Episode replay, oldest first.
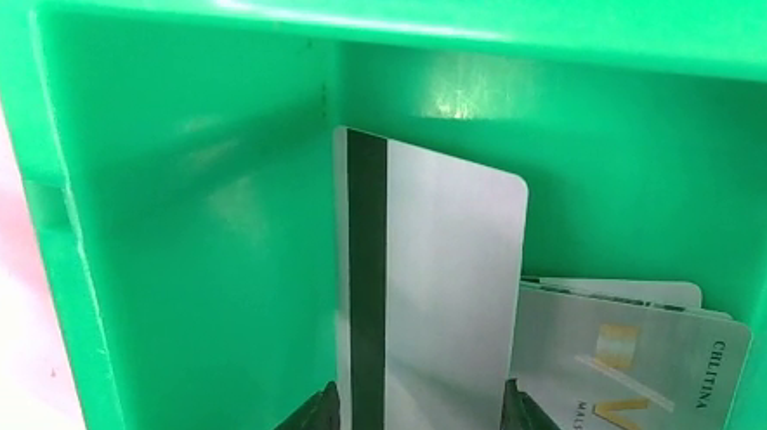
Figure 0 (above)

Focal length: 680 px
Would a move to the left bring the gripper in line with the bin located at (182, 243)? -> Yes
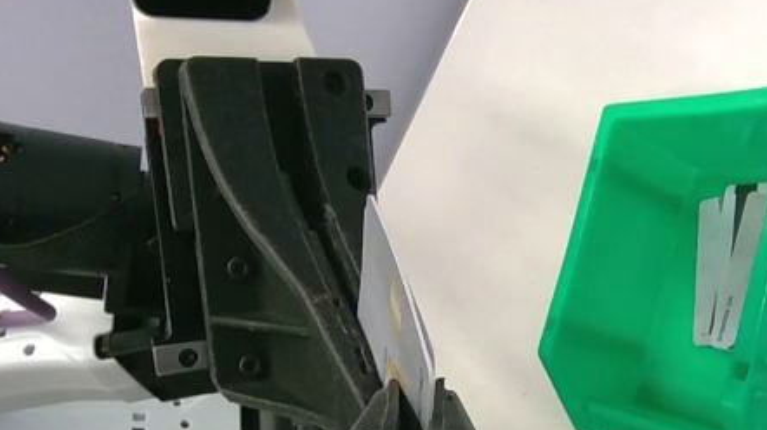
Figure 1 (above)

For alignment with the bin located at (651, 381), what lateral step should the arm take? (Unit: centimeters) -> right: 12.7
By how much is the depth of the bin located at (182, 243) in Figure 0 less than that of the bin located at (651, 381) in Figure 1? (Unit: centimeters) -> 28.7
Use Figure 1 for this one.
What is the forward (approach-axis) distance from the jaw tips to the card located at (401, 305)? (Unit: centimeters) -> 1.8
